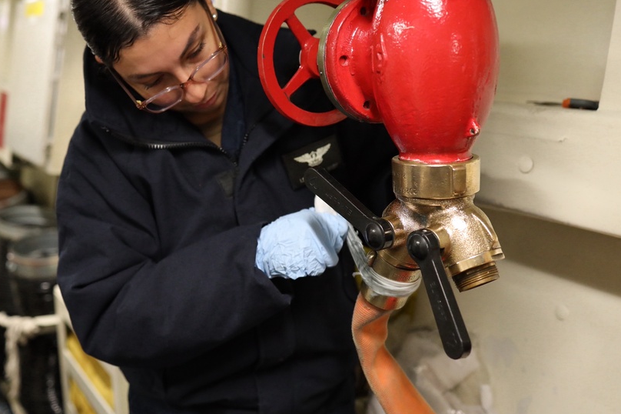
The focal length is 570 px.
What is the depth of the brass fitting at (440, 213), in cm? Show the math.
Edges: (463, 160), (463, 291)
Actual span ≈ 15.5 cm
Span in the image = 291 - 160 = 131 px
Depth = focal length * actual span / span in the image = 570 * 15.5 / 131 = 67.4 cm
